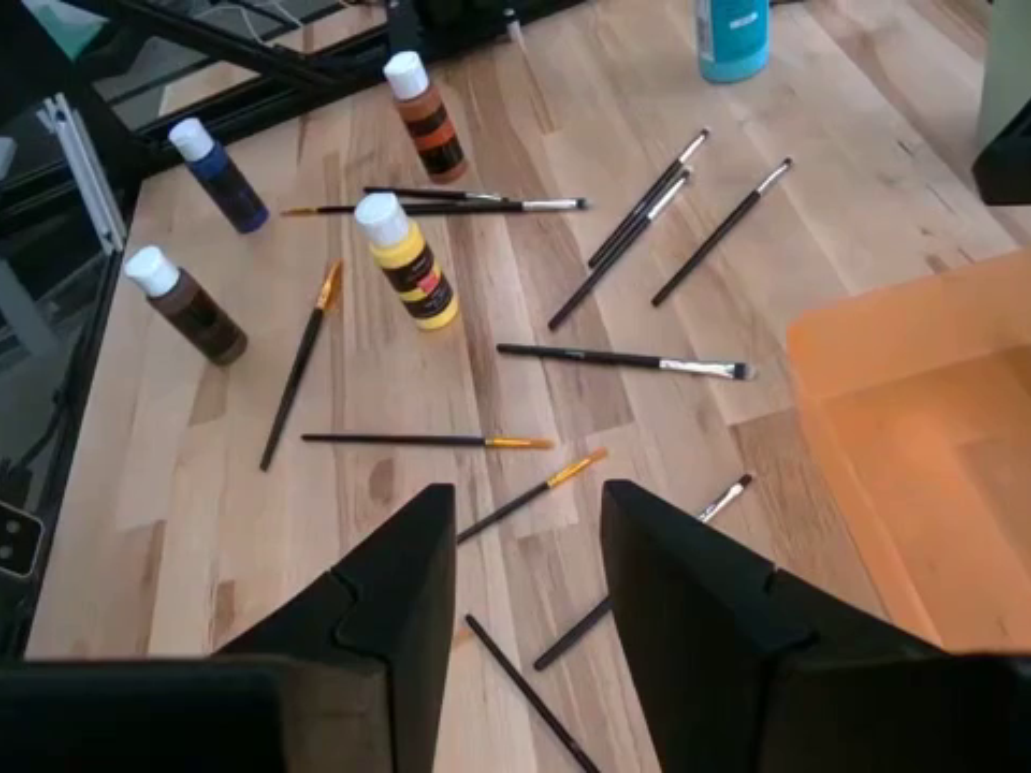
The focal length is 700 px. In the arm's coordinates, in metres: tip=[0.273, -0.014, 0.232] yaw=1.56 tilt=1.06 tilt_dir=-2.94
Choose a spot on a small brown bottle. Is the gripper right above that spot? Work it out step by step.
Small brown bottle: at (181, 299)
Where the gripper would land: (702, 767)
Gap right in the image ≈ -0.277 m
Gap up in the image ≈ 0.278 m
Image right, in the arm's axes = (cos(yaw), sin(yaw)) = (cos(1.56), sin(1.56)) = (0.011, 1.000)
Image up, in the arm's axes = (-sin(yaw), cos(yaw)) = (-1.000, 0.011)
Move = gap right × image right + gap up × image up = -0.277 × (0.011, 1.000) + 0.278 × (-1.000, 0.011) = (-0.281, -0.274) m
New position = tip + move = (0.273, -0.014) + (-0.281, -0.274) = (-0.008, -0.288) m
Distance to move = √((-0.281)² + (-0.274)²) = 0.392 m
Lined up (within 0.02 m)? 0.392 ≥ 0.02, so no
